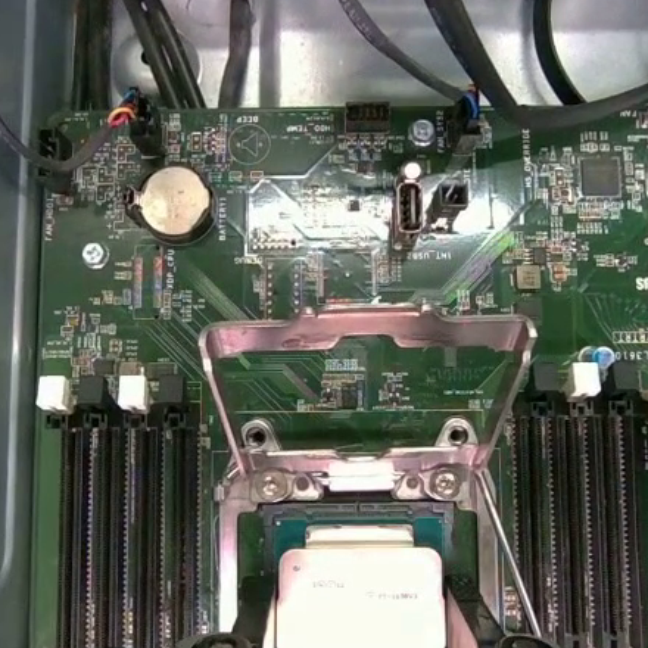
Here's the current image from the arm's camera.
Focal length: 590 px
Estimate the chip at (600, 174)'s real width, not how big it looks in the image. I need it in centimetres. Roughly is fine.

About 1 centimeter.

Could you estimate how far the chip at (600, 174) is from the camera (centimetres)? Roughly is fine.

About 17 centimeters.

